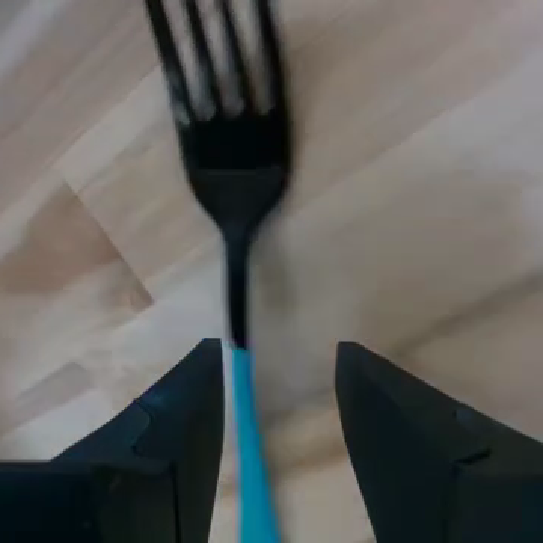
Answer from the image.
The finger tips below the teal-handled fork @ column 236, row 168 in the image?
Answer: Yes.
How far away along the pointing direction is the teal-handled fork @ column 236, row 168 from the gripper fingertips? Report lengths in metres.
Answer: Around 0.014 metres.
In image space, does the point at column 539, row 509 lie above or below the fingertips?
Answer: Below.
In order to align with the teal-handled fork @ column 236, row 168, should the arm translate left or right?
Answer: Left.
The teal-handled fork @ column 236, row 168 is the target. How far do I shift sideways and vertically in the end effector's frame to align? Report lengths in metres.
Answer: Left by 0.010 metres, up by 0.041 metres.
